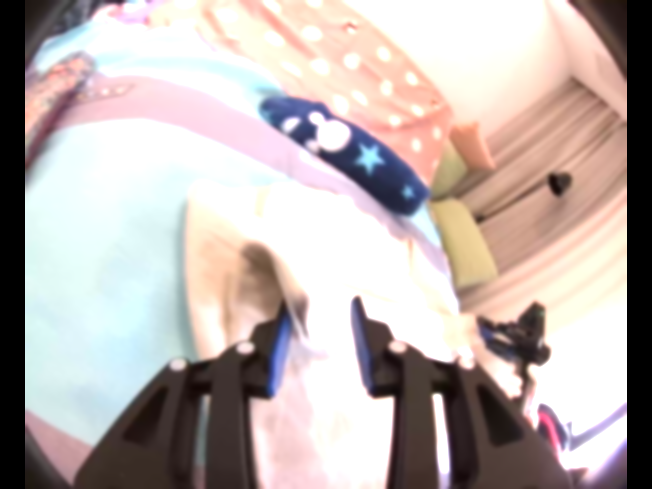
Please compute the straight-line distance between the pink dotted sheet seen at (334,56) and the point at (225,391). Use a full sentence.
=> As the crow flies, the pink dotted sheet seen at (334,56) to the point at (225,391) is 98.5 centimetres.
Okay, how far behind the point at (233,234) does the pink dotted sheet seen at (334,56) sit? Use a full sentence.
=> With the point at (233,234) set to zero depth, the pink dotted sheet seen at (334,56) sits at 52.6 centimetres.
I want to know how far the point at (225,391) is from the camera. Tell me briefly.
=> The camera depth at the point at (225,391) is 5.5 centimetres.
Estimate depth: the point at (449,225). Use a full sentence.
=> The distance between the lens and the point at (449,225) is 114.0 centimetres.
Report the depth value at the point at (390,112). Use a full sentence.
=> The picture puts the point at (390,112) at a depth of 84.4 centimetres.
